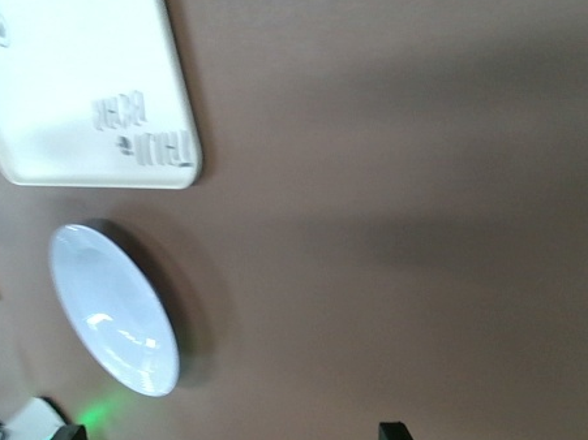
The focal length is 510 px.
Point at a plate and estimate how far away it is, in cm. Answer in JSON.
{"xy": [115, 311], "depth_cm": 61.7}
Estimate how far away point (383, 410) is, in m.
0.406
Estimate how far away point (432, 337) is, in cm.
34.7
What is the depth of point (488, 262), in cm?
29.8
